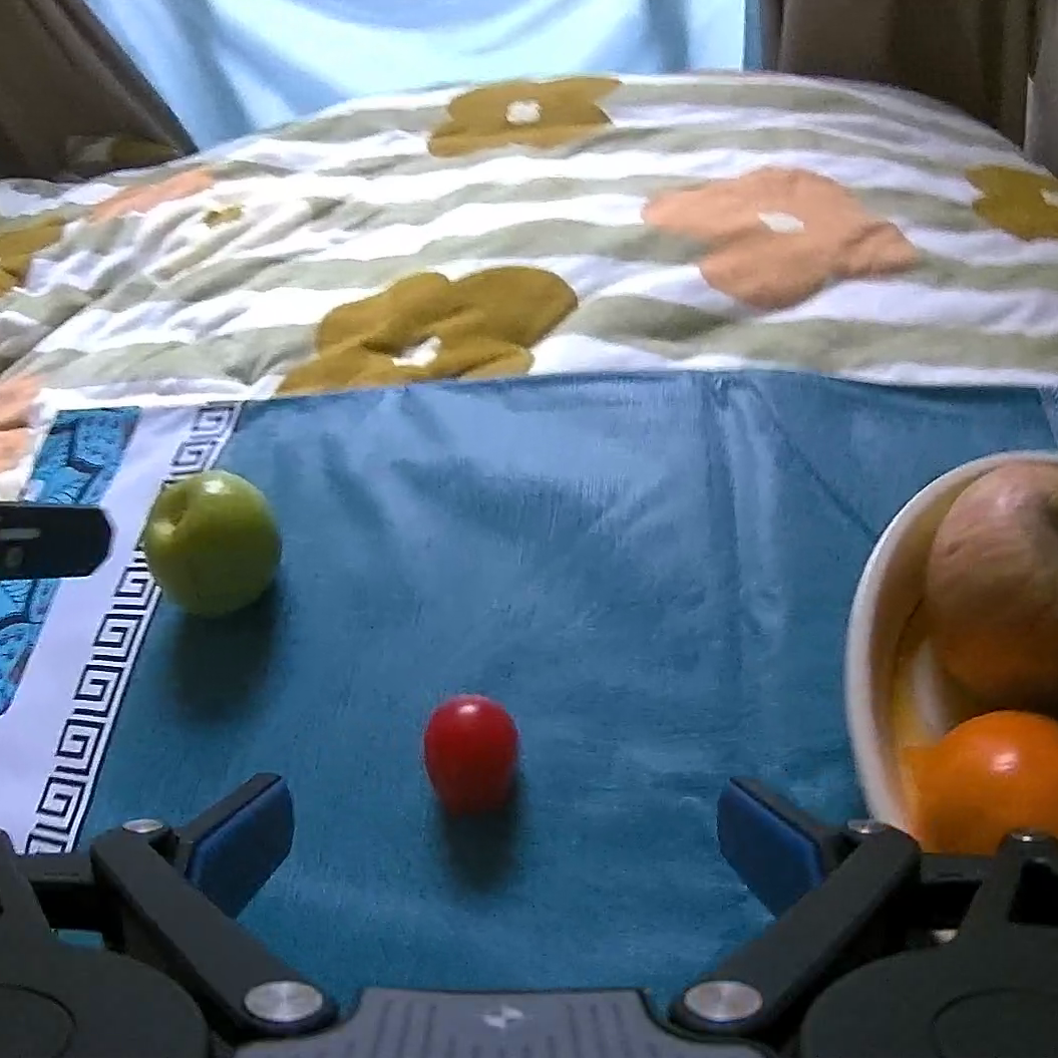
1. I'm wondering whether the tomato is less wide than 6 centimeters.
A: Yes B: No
A: Yes
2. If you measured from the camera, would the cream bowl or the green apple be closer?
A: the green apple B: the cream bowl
B: the cream bowl
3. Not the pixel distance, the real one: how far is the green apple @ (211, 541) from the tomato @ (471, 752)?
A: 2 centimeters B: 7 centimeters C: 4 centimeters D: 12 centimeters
D: 12 centimeters
